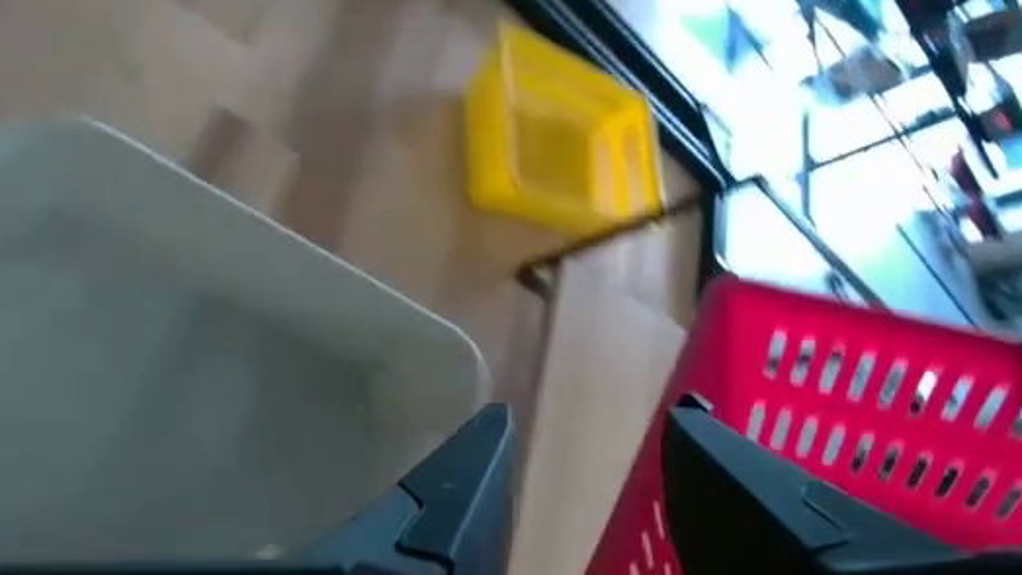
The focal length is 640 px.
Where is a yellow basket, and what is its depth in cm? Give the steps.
Position in the image: (561, 124)
Opposite edges: (466, 99), (660, 196)
Apparent size = √((660 − 466)² + (196 − 99)²) = 217 px
Real size ≈ 16.5 cm
Distance from the camera = focal length × real size / apparent size = 640 × 16.5 / 217 = 48.7 cm
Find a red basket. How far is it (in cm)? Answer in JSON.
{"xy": [882, 396], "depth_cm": 20.5}
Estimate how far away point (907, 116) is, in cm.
359.5
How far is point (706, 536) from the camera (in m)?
0.085
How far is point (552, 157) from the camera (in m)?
0.494
